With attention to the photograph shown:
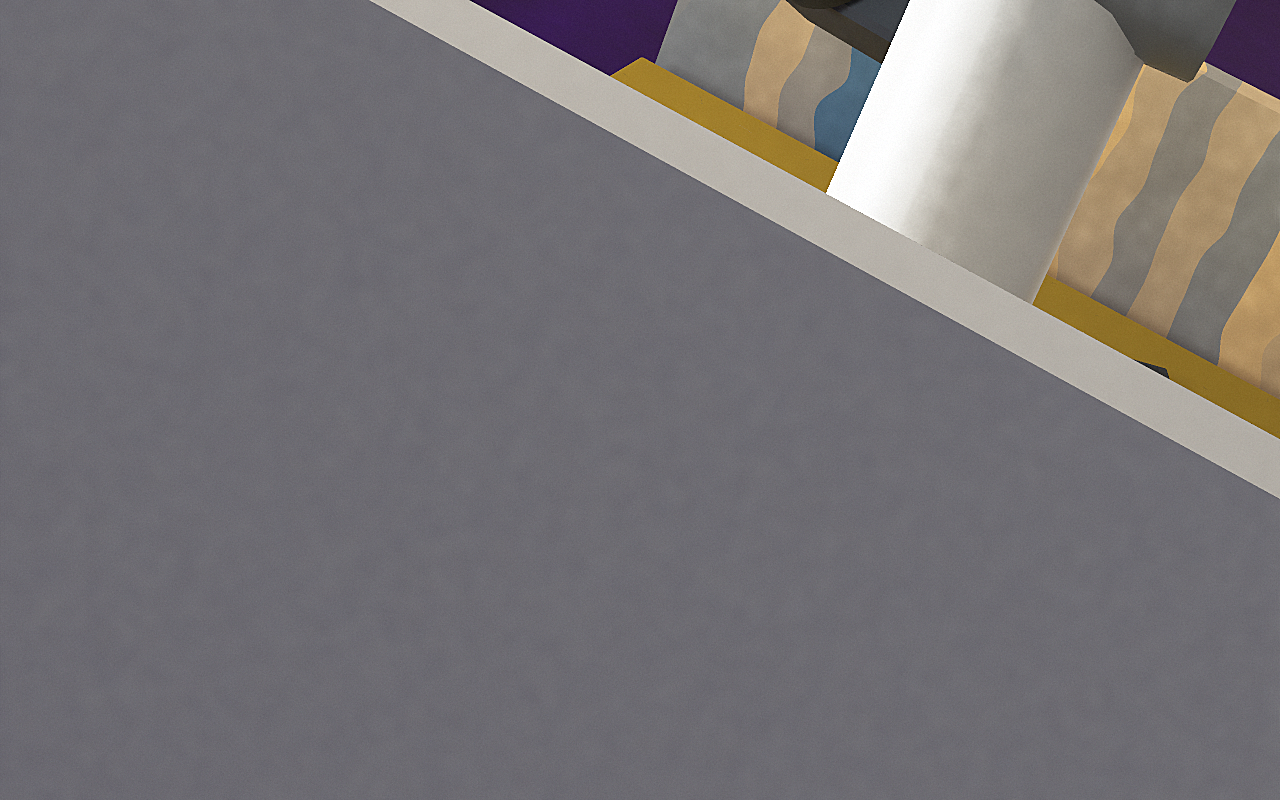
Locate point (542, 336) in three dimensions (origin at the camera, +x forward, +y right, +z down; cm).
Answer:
(49.9, -1.9, -1.2)

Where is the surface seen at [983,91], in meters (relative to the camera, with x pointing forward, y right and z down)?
(0.629, 0.084, -0.076)

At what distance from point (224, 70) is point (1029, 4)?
213 millimetres

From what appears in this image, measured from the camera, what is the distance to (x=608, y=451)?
50.2 centimetres

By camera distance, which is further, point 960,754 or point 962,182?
point 962,182

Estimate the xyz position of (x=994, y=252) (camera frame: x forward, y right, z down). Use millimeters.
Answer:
(640, 89, -37)

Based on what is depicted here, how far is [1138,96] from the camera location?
152.6 centimetres

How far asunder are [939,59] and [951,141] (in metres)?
0.021

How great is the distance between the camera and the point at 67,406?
0.563 m

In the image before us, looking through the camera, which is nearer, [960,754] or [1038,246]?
[960,754]

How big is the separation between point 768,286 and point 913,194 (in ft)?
0.571

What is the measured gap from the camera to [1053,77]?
0.627m

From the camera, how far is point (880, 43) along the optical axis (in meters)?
0.876

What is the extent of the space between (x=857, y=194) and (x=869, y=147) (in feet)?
0.040

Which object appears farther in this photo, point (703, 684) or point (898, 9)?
point (898, 9)

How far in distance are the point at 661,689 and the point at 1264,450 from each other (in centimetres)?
13.4

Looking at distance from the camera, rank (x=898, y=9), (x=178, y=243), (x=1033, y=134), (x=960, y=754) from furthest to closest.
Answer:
(x=898, y=9)
(x=1033, y=134)
(x=178, y=243)
(x=960, y=754)

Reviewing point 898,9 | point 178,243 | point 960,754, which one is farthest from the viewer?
point 898,9

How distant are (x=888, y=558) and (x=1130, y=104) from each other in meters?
1.096

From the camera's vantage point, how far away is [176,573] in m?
0.568

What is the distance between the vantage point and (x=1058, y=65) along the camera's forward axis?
626 mm

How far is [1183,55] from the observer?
627mm

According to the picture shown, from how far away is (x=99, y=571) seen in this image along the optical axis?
57.9 cm
